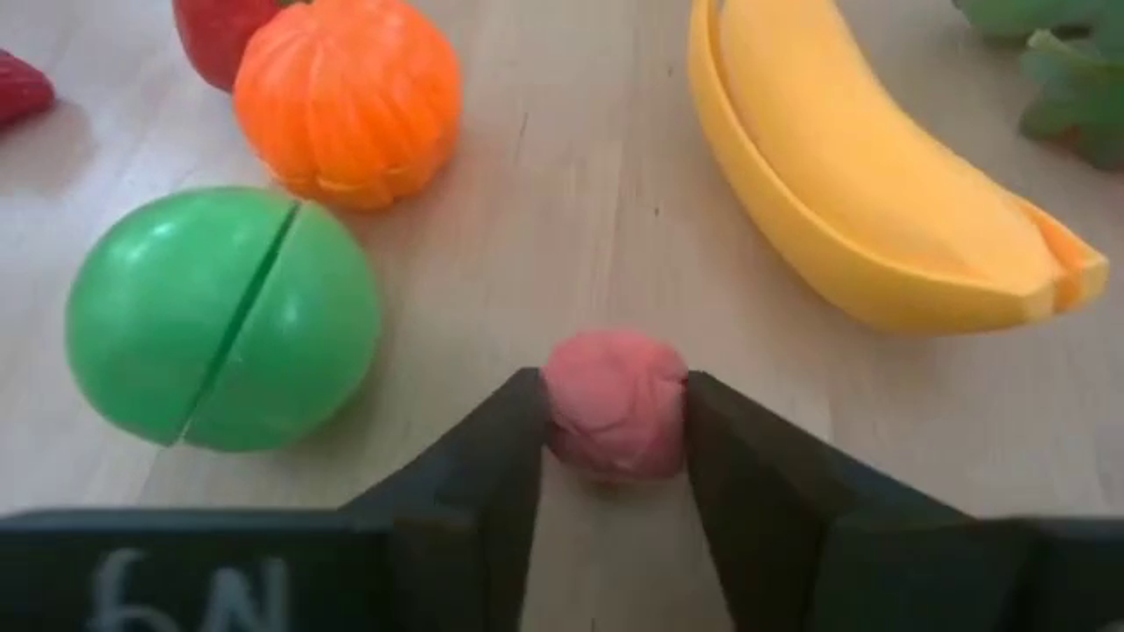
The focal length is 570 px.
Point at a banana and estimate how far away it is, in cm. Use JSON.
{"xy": [926, 251], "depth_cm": 9.2}
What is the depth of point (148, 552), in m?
0.034
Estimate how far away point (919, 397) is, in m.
0.114
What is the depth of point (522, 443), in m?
0.075
